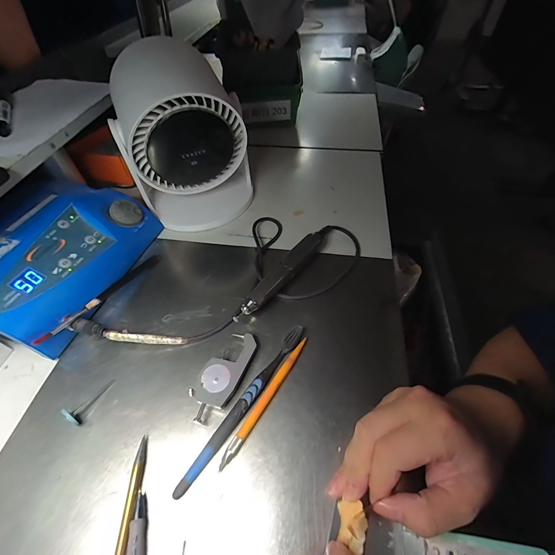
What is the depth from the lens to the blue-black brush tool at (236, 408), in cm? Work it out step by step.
Edges: (301, 327), (174, 498)
Physical span across the line of sight ~ 20.2 cm
Span in the image = sqrt((301 - 174)**2 + (498 - 327)**2) = 213 px
Focal length ~ 290 px
Distance = focal length * physical span / span in the image = 290 * 20.2 / 213 = 27.5 cm
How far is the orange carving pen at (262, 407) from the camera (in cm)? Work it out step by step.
Edges: (305, 337), (218, 470)
Physical span across the line of sight ~ 15.3 cm
Span in the image = sqrt((305 - 218)**2 + (470 - 337)**2) = 159 px
Distance = focal length * physical span / span in the image = 290 * 15.3 / 159 = 27.9 cm
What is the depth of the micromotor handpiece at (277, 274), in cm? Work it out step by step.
Edges: (324, 229), (236, 319)
Physical span across the line of sight ~ 15.7 cm
Span in the image = sqrt((324 - 236)**2 + (319 - 229)**2) = 126 px
Distance = focal length * physical span / span in the image = 290 * 15.7 / 126 = 36.1 cm
